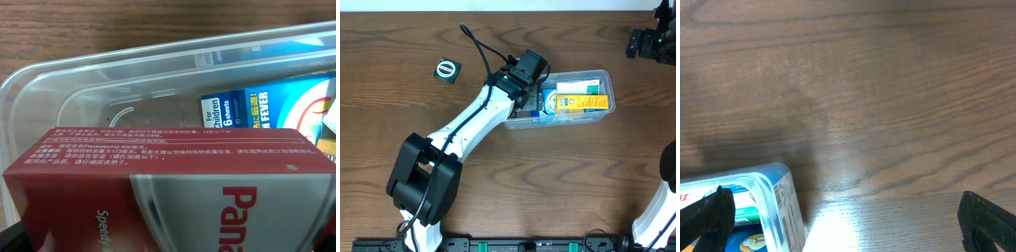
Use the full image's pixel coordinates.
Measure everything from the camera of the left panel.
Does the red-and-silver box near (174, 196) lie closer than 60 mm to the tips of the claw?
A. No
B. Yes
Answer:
B
